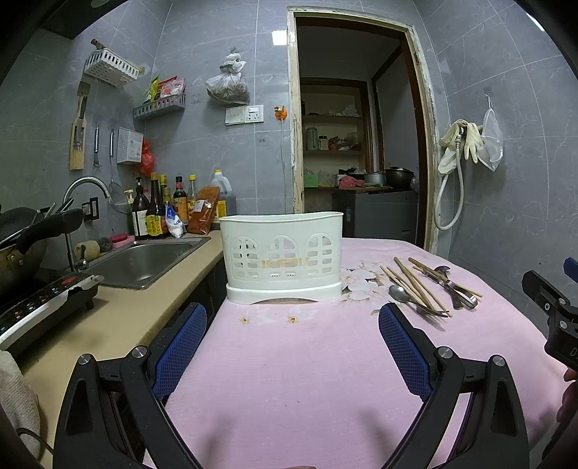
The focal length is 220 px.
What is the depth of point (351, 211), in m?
1.379
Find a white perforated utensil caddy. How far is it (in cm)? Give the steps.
Location: (275, 256)
Edges: (224, 260), (340, 255)
Apparent size = √((340 − 224)² + (260 − 255)²) = 116 px
Real size ≈ 17.6 cm
Distance = focal length × real size / apparent size = 220 × 17.6 / 116 = 33.4 cm
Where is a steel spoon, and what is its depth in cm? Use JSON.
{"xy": [398, 293], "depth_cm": 31.9}
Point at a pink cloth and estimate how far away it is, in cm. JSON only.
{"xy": [270, 391], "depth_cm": 16.3}
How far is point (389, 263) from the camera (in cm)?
45.9
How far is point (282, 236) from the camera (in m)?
0.301
